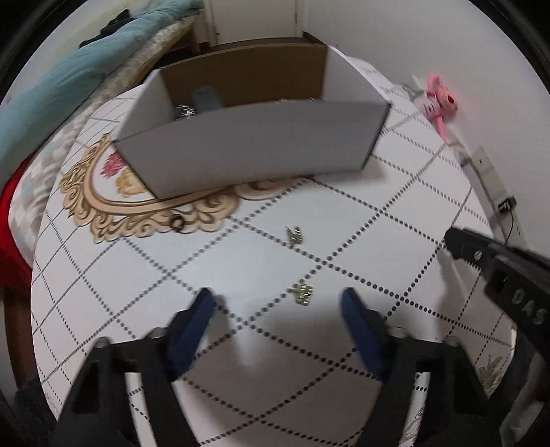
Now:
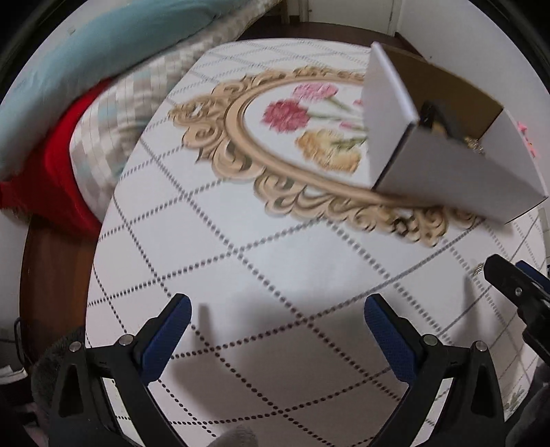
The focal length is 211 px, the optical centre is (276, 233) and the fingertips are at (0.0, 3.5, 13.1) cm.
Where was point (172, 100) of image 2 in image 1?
[62, 172]
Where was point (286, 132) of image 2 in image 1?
[112, 177]
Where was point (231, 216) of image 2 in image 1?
[80, 251]
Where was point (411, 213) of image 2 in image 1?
[191, 206]
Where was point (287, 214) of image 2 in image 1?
[103, 240]
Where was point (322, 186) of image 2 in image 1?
[124, 211]
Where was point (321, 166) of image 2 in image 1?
[126, 196]
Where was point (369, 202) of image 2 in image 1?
[153, 212]
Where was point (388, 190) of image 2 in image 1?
[168, 194]
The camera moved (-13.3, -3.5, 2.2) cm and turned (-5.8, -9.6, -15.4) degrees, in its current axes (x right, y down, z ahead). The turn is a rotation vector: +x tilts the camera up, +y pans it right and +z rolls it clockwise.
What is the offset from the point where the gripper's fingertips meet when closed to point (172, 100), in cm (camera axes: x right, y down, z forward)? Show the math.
In image 1: (62, 172)
Lens distortion: too large to triangulate
Depth by eye ≈ 20.2 cm
Right of the camera ≈ -13.0 cm
Down from the camera ≈ -16.6 cm
From the fingertips = (right, down, depth) - fingertips = (-13.0, -16.6, 20.2) - (0.0, 3.5, 13.1) = (-13.0, -20.1, 7.1) cm
Would closing now pinch that exact spot? no
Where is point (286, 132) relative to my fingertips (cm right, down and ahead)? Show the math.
In image 1: (112, 177)
Lens distortion: too large to triangulate
Depth by eye ≈ 16.7 cm
Right of the camera ≈ 0.8 cm
Down from the camera ≈ -8.7 cm
From the fingertips = (right, down, depth) - fingertips = (0.8, -8.7, 16.7) - (0.0, 3.5, 13.1) = (0.8, -12.2, 3.6) cm
Would closing now pinch that exact spot? no
